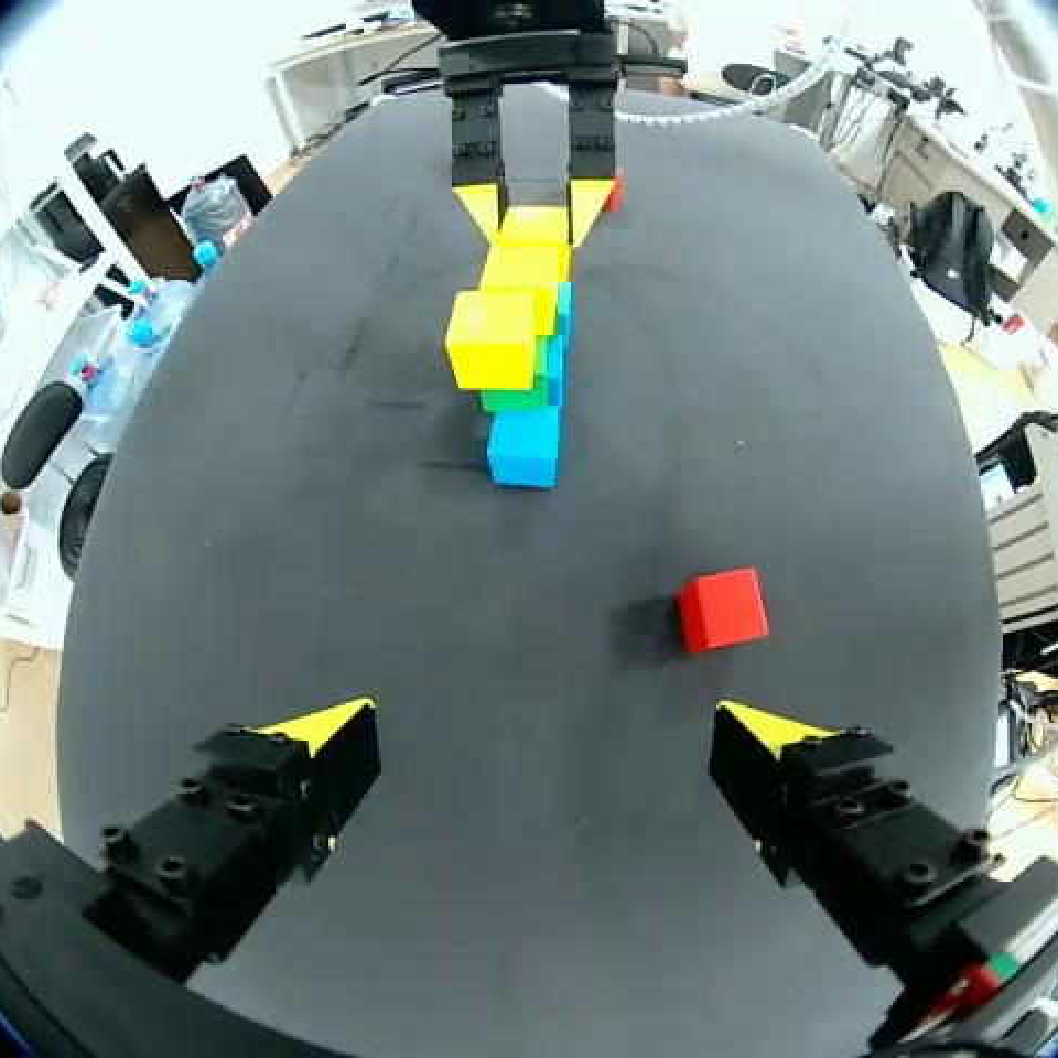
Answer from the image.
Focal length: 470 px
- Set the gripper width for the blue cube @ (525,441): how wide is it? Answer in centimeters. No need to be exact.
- 3 centimeters
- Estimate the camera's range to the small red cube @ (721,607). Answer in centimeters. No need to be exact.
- 19 centimeters
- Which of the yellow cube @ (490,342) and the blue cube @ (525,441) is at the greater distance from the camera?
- the blue cube
